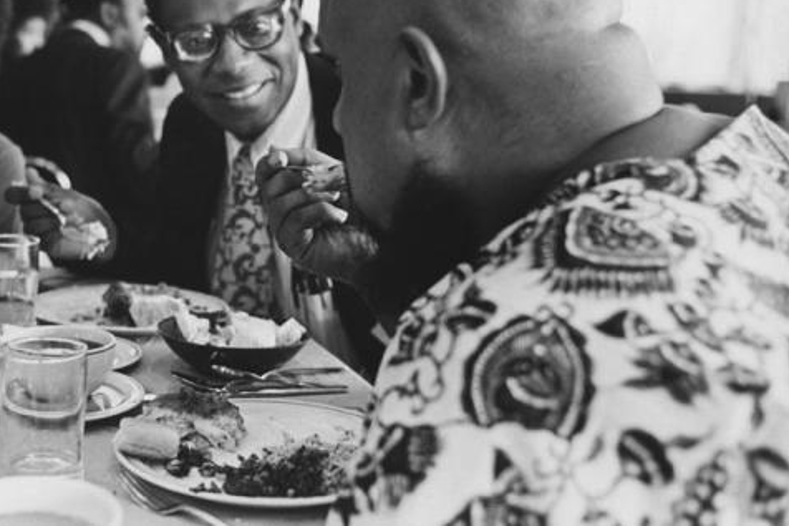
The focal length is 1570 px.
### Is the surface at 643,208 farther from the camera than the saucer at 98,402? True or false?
false

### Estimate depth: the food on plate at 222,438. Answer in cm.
about 142.3cm

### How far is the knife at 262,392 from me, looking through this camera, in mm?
about 1574mm

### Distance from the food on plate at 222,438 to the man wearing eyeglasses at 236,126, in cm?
about 82.1cm

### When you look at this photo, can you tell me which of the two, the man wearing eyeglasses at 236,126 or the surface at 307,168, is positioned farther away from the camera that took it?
the man wearing eyeglasses at 236,126

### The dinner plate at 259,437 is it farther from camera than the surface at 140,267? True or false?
false

